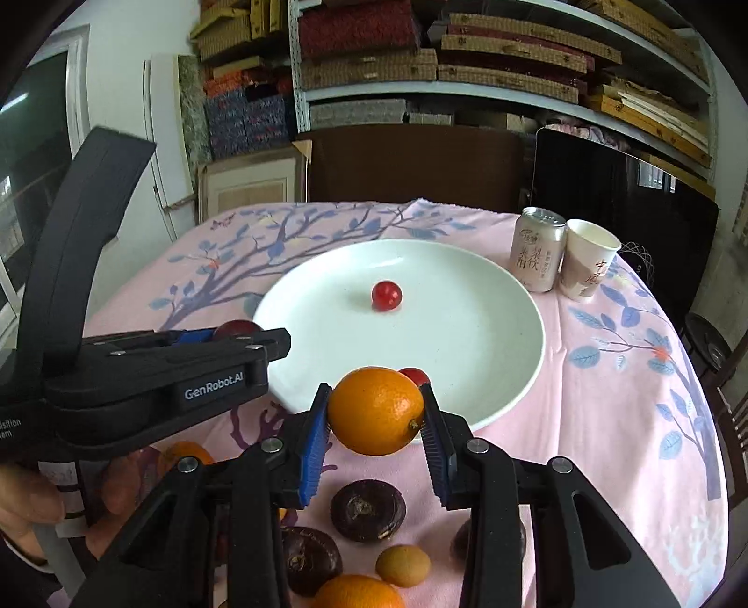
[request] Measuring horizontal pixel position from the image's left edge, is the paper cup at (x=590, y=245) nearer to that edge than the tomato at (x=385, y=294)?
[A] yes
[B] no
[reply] [B] no
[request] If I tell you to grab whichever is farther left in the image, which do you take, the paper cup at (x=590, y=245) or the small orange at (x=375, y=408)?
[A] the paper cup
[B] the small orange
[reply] [B] the small orange
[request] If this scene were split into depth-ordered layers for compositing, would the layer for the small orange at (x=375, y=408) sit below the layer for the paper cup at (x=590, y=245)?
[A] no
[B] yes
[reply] [A] no
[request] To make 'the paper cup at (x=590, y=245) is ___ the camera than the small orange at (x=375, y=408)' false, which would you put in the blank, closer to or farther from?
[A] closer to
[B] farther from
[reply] [A] closer to
